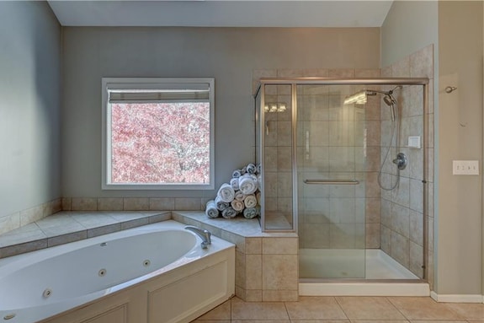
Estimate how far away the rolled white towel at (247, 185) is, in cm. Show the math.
Opposite edges: (247, 173), (247, 194)
Actual size ≈ 21.2 cm
Size in the image = 194 - 173 = 21 px
Focal length ≈ 250 px
Depth = focal length * actual size / size in the image = 250 * 21.2 / 21 = 252.4 cm
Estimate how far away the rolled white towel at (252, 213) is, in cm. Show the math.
Opposite edges: (242, 212), (259, 212)
Actual size ≈ 17.0 cm
Size in the image = 259 - 242 = 17 px
Depth = focal length * actual size / size in the image = 250 * 17.0 / 17 = 250.0 cm
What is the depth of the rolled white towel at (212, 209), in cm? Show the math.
Opposite edges: (212, 199), (212, 218)
Actual size ≈ 19.6 cm
Size in the image = 218 - 199 = 19 px
Depth = focal length * actual size / size in the image = 250 * 19.6 / 19 = 257.9 cm
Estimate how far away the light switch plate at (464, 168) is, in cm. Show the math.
Opposite edges: (452, 167), (479, 167)
Actual size ≈ 21.4 cm
Size in the image = 479 - 452 = 27 px
Depth = focal length * actual size / size in the image = 250 * 21.4 / 27 = 198.1 cm
